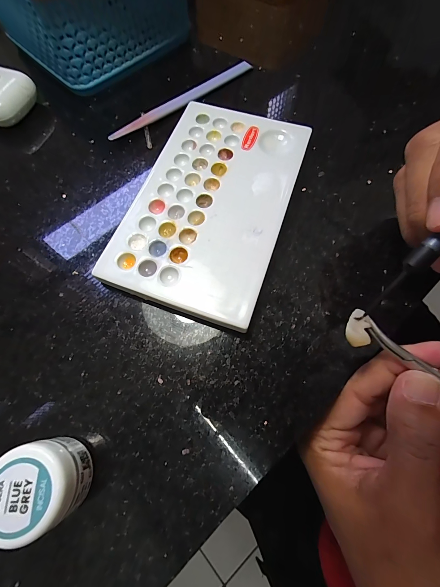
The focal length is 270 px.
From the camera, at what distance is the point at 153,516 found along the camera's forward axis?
0.396 feet

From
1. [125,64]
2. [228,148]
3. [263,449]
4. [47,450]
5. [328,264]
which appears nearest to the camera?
[47,450]

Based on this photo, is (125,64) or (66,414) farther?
(125,64)

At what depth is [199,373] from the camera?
0.470ft

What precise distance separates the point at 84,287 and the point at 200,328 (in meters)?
0.075

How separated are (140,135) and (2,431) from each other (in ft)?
0.681

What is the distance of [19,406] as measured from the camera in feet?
0.454

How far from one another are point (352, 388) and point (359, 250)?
8.3cm

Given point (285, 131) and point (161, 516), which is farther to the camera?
point (285, 131)

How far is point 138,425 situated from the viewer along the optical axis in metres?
0.135

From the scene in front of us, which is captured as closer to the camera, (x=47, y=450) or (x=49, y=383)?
(x=47, y=450)

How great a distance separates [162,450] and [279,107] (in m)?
1.186

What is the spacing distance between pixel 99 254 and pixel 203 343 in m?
0.089

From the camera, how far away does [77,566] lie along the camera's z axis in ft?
0.378

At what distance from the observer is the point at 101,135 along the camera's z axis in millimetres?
209

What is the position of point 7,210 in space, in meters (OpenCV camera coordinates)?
(-0.145, -0.057, 0.184)

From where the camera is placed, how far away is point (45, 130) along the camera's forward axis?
21.1 centimetres

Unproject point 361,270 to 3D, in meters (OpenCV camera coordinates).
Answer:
(0.086, -0.014, 0.163)

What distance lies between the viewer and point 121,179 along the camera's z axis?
19.2 cm

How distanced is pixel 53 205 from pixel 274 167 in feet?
0.502

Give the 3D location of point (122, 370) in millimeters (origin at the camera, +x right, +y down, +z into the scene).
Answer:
(-52, 41, 144)

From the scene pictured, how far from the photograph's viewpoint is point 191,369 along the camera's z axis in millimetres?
144

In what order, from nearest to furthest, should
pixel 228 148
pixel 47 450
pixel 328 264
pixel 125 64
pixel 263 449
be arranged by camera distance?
pixel 47 450, pixel 263 449, pixel 328 264, pixel 228 148, pixel 125 64
